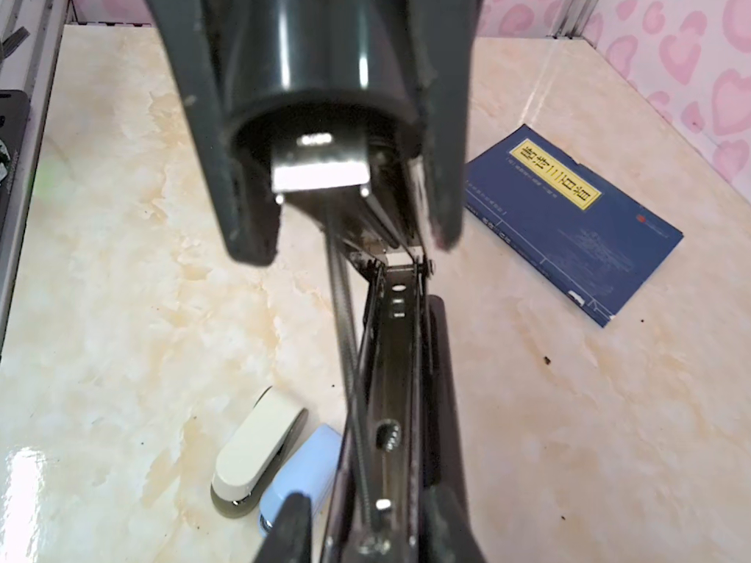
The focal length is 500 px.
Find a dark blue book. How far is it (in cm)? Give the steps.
Pixel: (580, 236)
Edges: (489, 147), (643, 282)
Span in pixels = √((643 − 489)² + (282 − 147)²) = 205 px
Actual span ≈ 18.2 cm
Distance = focal length × actual span / span in pixels = 500 × 18.2 / 205 = 44.4 cm
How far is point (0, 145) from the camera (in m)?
0.385
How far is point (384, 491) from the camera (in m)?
0.087
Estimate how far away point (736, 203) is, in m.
0.548
